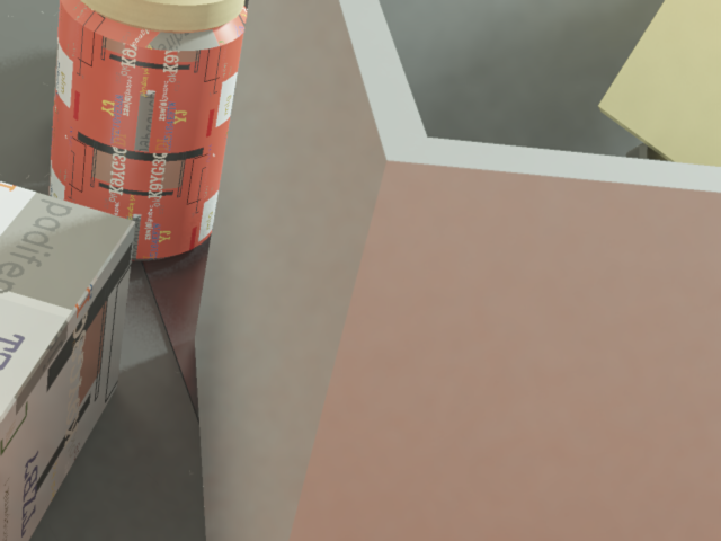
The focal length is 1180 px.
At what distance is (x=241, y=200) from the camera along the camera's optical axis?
0.383 meters

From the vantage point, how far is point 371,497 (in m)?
0.264

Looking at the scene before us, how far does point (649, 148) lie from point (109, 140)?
0.224 metres

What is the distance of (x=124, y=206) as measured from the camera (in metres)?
0.499

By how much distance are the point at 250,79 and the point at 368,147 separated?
0.170 meters

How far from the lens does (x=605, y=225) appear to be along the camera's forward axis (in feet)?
0.736

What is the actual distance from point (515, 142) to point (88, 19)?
0.564ft

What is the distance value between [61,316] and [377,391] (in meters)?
0.158

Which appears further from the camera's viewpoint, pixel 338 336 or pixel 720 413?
pixel 720 413

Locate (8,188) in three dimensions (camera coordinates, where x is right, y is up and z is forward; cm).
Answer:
(-12.4, 2.9, 41.4)

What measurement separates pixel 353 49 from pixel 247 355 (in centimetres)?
13.3

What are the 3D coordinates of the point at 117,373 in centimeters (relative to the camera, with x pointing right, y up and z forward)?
(-9.4, -4.0, 45.6)

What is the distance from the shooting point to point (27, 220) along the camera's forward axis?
402 millimetres

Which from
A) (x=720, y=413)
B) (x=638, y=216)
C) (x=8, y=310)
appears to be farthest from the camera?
(x=8, y=310)

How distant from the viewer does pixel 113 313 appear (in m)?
0.421

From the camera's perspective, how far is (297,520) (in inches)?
10.43

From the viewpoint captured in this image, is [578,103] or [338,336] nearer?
[338,336]

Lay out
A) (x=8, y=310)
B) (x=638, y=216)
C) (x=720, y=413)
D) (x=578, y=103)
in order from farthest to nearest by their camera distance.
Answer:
(x=578, y=103) → (x=8, y=310) → (x=720, y=413) → (x=638, y=216)

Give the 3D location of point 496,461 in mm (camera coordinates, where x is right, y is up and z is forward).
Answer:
(30, -43, 262)

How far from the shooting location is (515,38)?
415 mm

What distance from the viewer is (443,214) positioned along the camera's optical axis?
217 mm
